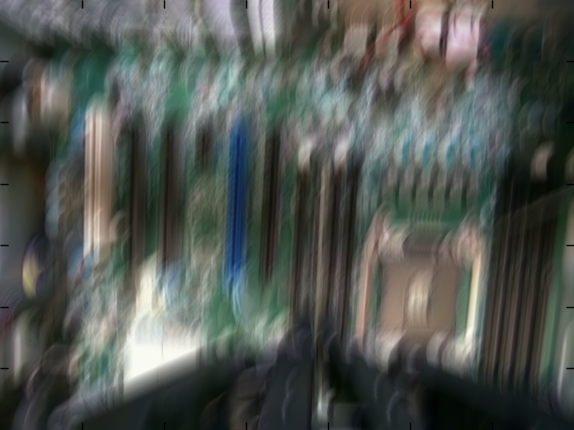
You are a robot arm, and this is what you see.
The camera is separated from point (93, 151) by 197 mm.
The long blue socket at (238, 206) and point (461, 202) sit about 136 mm from each other.
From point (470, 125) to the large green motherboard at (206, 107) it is 160 mm.
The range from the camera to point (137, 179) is 203 mm.
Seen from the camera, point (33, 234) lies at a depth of 205 mm.
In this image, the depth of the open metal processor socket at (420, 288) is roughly 219 mm.
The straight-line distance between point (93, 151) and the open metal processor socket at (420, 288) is 209 mm.
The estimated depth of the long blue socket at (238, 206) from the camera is 206 mm.
